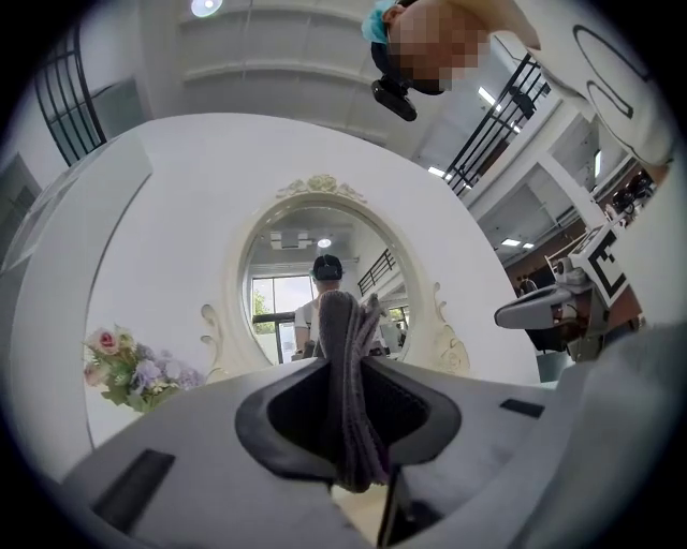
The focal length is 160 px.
Relative to the camera, the point at (305,382) sits at a depth of 0.08 m.
The distance between the lens and the point at (435,231) is 0.66 m.
From where the picture was taken, the point at (470,181) is about 2.46 m away.
Along the camera's viewing axis, the point at (304,173) is 0.59 m out.
Weighing the point at (457,219) against the point at (452,183) for camera distance, the nearer is the point at (457,219).
The camera sees the point at (292,171) at a depth of 0.58 m.
